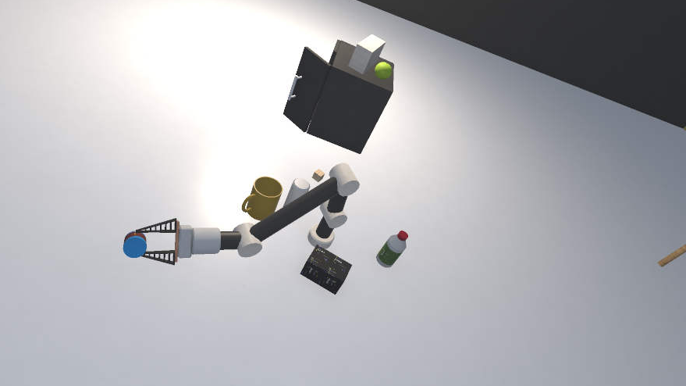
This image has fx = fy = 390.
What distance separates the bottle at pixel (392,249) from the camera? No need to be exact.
About 117 cm.

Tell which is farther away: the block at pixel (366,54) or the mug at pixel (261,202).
The block.

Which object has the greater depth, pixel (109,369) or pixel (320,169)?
Pixel (320,169).

